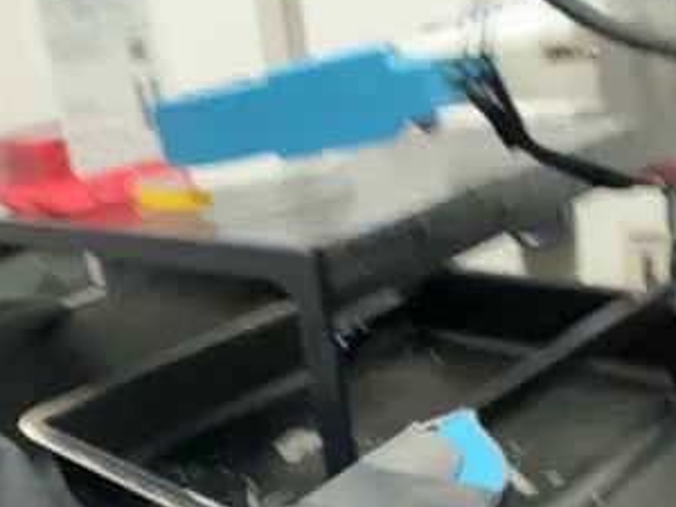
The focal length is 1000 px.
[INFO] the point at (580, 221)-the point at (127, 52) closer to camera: the point at (127, 52)
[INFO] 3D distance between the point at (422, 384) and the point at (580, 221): 0.178 metres
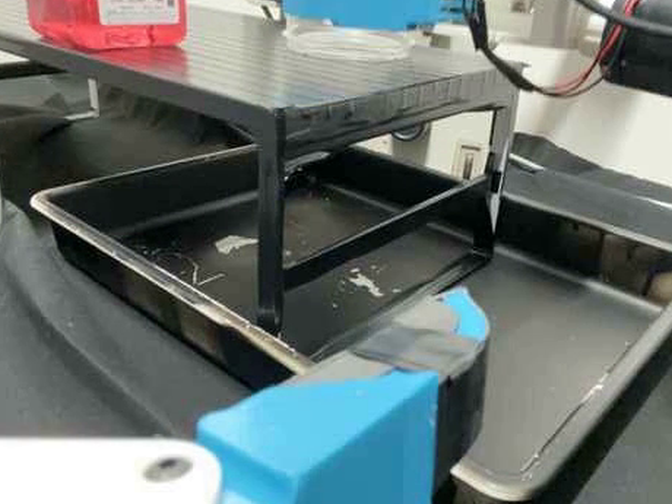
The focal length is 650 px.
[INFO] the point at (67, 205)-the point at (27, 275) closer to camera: the point at (27, 275)
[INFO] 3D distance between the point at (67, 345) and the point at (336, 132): 0.183 metres
